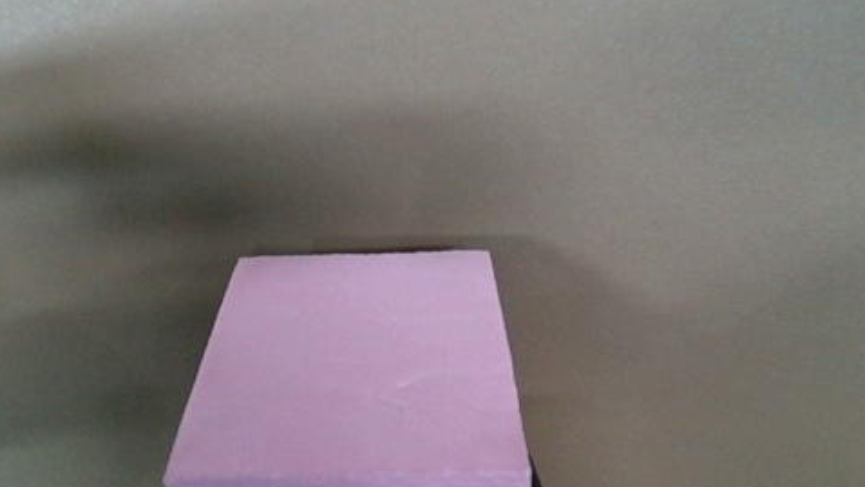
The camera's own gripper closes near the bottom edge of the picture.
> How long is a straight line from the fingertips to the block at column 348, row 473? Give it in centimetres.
Estimated at 5.8 centimetres.
